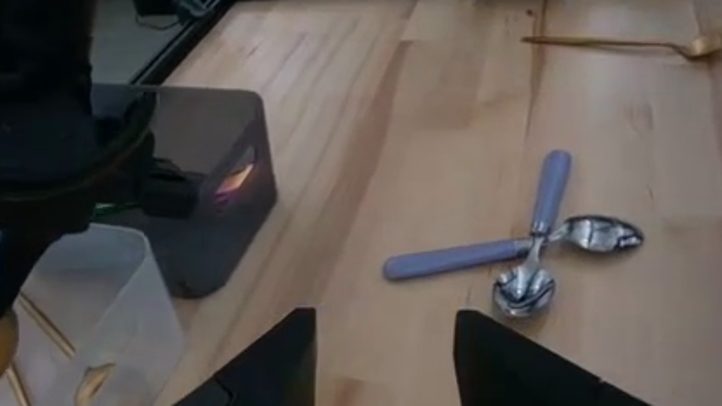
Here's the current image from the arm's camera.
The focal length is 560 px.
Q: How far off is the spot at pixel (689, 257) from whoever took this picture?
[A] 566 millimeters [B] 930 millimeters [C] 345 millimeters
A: [C]
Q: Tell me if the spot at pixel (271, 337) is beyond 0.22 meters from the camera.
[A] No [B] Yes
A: [A]
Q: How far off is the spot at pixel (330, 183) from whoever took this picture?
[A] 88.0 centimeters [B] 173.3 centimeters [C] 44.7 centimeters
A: [C]
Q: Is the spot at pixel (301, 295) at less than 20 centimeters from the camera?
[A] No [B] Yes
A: [A]
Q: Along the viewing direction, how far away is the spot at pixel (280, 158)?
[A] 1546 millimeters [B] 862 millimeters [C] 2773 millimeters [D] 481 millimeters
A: [D]
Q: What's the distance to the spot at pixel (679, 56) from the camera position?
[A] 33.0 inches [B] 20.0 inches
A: [B]
